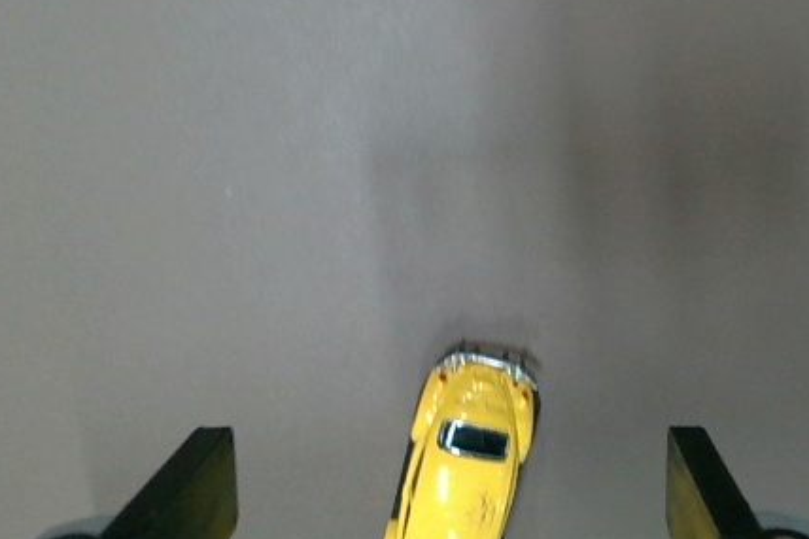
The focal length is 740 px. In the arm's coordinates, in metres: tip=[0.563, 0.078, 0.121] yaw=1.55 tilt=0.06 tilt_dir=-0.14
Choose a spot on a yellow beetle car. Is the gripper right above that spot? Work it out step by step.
Yellow beetle car: at (479, 405)
Spot straight below the gripper: (475, 275)
Gap right in the image: about 0.001 m
Gap up in the image: about -0.042 m
Image right, in the arm's axes = (cos(yaw), sin(yaw)) = (cos(1.55), sin(1.55)) = (0.021, 1.000)
Image up, in the arm's axes = (-sin(yaw), cos(yaw)) = (-1.000, 0.021)
Move = gap right * image right + gap up * image up = 0.001 * (0.021, 1.000) + (-0.042) * (-1.000, 0.021) = (0.042, 0.000) m
Goal = tip + move = (0.563, 0.078) + (0.042, 0.000) = (0.605, 0.078) m
Length of the move = sqrt(0.042^2 + 0.000^2) = 0.042 m
Lined up (within 0.02 m)? 0.042 >= 0.02, so no
